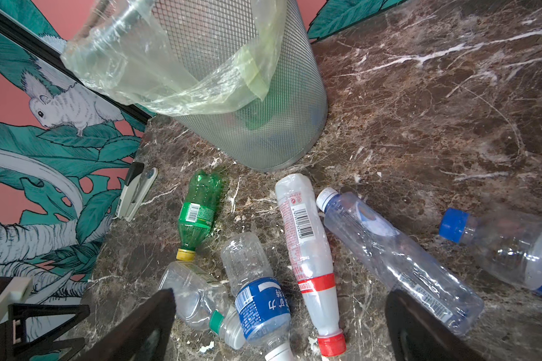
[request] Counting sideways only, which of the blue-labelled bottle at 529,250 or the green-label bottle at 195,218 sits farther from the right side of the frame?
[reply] The green-label bottle.
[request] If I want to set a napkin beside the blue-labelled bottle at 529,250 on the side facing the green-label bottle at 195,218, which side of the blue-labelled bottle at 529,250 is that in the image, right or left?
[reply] Left.
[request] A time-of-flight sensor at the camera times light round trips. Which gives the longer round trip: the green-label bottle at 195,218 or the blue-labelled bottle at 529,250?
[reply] The green-label bottle.
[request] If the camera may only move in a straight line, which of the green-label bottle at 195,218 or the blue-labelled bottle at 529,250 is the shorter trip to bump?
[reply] The blue-labelled bottle.
